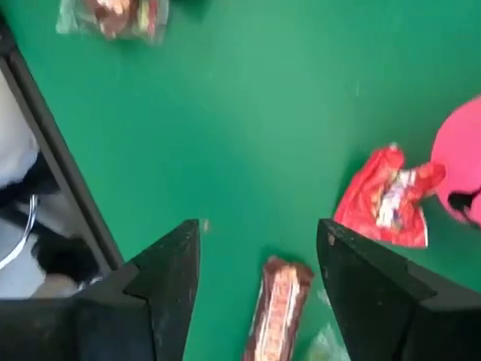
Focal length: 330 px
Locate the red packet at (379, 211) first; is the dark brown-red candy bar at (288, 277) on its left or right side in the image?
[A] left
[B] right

A

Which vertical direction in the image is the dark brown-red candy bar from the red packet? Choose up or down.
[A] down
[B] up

A

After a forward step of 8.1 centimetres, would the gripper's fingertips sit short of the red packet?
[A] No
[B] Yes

B

